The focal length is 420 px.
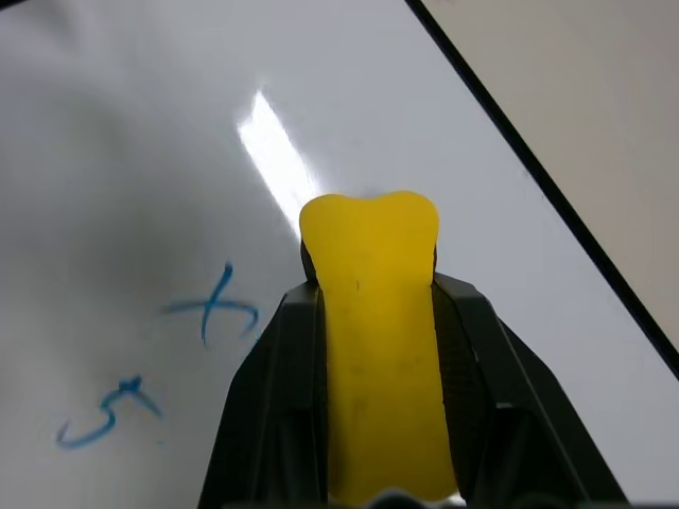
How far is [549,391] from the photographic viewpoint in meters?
0.065

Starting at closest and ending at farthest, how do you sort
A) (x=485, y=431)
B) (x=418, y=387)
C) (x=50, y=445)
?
(x=485, y=431)
(x=418, y=387)
(x=50, y=445)

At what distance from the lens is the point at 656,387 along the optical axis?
125 millimetres

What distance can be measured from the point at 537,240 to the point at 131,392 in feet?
0.432

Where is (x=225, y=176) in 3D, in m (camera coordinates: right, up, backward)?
(-0.035, 0.025, -0.134)

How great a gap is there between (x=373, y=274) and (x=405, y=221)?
0.055ft

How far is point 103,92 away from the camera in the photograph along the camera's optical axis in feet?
0.451

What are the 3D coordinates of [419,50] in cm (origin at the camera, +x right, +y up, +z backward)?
(3.0, 7.0, -14.3)

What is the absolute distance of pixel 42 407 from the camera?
12.0 cm

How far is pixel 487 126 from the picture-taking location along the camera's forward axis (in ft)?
0.454

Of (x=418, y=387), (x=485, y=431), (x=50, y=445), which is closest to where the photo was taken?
(x=485, y=431)

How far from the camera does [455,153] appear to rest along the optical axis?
0.137m

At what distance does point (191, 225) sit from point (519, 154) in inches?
4.26

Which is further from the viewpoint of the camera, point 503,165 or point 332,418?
point 503,165

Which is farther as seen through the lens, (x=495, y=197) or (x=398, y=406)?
(x=495, y=197)

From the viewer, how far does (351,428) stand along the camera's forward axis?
0.267ft

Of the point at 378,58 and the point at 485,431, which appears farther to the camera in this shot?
the point at 378,58

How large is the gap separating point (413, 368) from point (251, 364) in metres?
0.035

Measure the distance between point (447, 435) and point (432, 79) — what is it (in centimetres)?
11.3

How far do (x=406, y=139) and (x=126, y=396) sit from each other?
0.117 metres

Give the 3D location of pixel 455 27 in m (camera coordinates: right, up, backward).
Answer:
(0.042, 0.079, -0.145)

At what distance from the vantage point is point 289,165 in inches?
5.33

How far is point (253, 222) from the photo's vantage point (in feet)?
0.432
